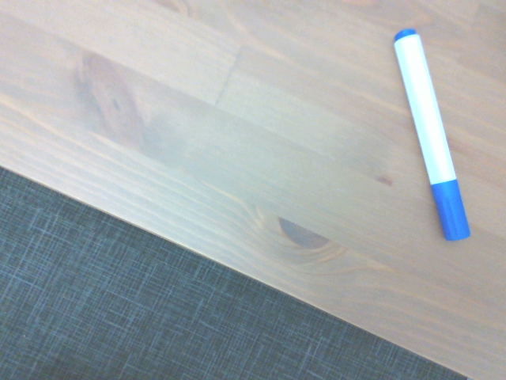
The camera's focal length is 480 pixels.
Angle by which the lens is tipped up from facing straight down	6 deg
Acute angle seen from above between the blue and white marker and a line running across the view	77 deg
